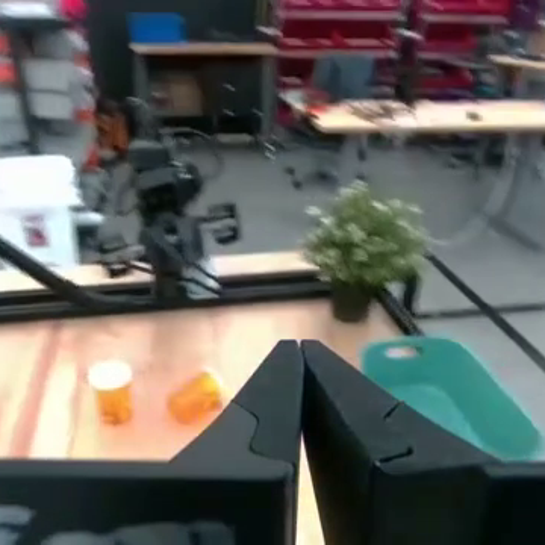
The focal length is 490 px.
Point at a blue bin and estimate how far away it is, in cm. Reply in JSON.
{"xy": [153, 28], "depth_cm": 407.7}
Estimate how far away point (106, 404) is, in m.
0.59
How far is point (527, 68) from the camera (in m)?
3.45
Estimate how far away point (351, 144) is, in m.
2.96
